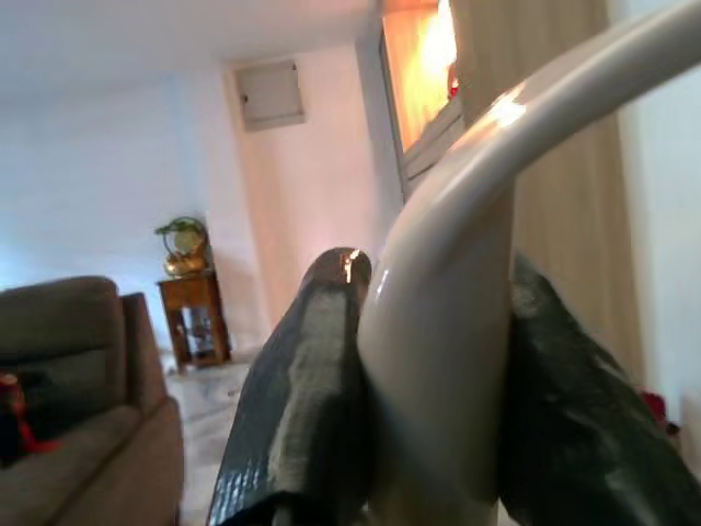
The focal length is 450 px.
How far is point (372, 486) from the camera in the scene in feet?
0.21

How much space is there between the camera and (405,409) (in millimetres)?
60

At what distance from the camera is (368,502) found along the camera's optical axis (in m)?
0.06

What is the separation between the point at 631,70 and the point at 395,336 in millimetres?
51

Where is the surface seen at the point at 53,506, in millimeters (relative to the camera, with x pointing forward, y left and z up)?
(873, 580, -481)

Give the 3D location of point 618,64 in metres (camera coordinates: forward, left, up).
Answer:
(0.064, -0.039, 0.028)

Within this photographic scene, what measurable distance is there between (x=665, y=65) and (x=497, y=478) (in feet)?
0.21

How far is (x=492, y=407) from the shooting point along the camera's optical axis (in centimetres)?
6.1

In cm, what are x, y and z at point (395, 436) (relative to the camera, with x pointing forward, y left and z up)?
(6.2, -0.6, -2.5)

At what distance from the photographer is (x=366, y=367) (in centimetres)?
6.1

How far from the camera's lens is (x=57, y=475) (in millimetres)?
906

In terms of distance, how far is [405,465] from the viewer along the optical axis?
0.06 m

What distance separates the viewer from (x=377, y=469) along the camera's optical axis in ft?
0.21

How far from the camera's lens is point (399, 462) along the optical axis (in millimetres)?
63
